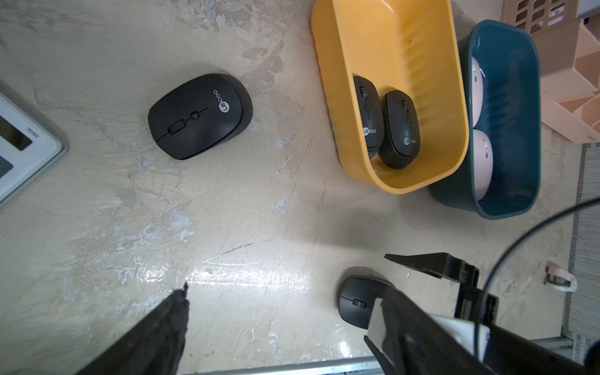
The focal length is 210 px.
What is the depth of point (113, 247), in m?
0.190
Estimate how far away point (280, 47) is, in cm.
24.4
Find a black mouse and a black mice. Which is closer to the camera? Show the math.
Black mouse: at (401, 147), depth ≈ 26.5 cm
Black mice: at (203, 113), depth ≈ 18.9 cm
Depths: 18.9 < 26.5
Closer to the camera: black mice
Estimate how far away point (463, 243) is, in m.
0.357
